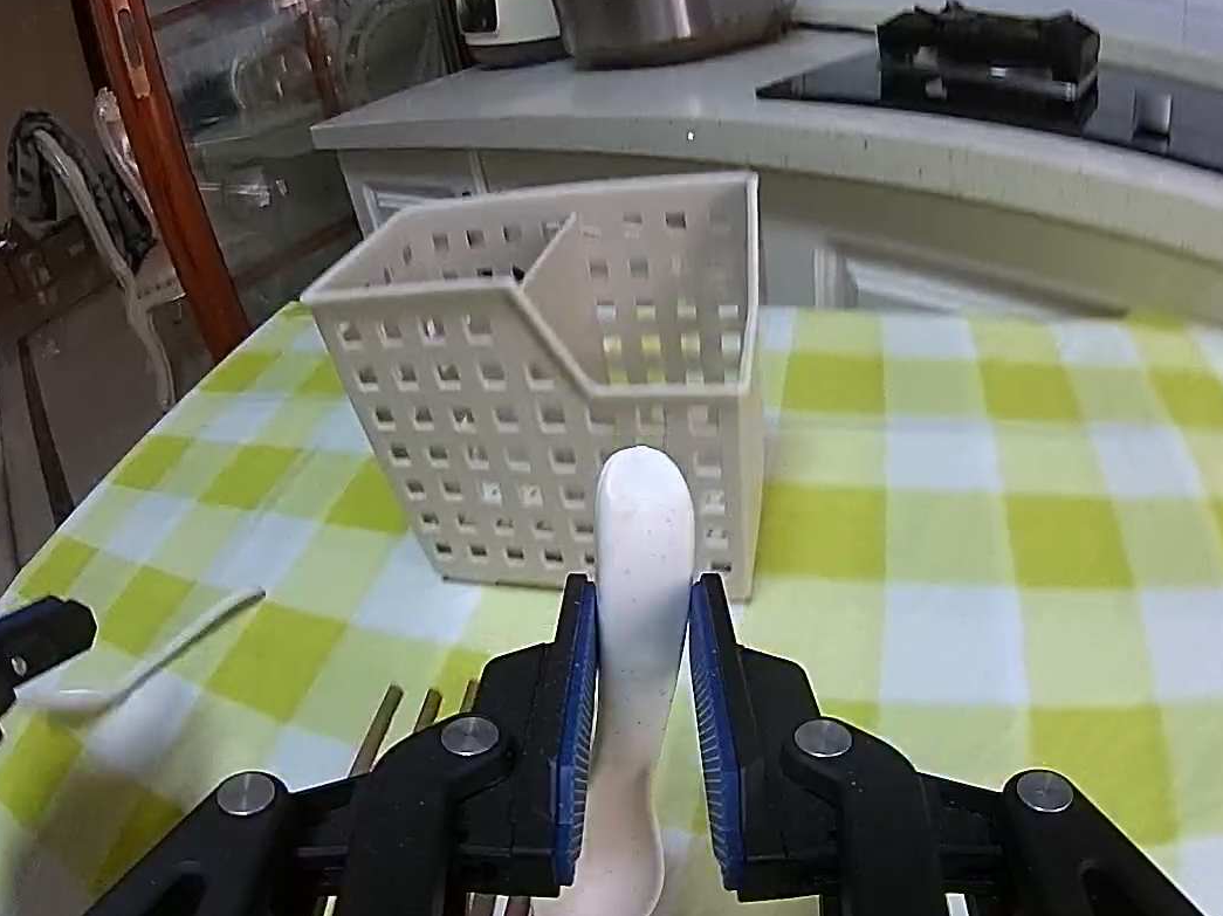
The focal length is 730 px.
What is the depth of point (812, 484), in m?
0.329
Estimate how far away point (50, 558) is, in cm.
36.5
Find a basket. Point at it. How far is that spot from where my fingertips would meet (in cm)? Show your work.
Where the fingertips would meet: pixel (642, 623), depth ≈ 12.9 cm
Basket: pixel (510, 339), depth ≈ 22.0 cm
Forward = object depth - fingertip depth = 22.0 - 12.9 = 9.1 cm
Right of the fingertips ≈ -4.0 cm
Down from the fingertips ≈ -6.2 cm
Distance = √(forward² + right² + down²) = √(9.1² + (-4.0)² + (-6.2)²) = 11.7 cm
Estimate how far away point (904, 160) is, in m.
0.466
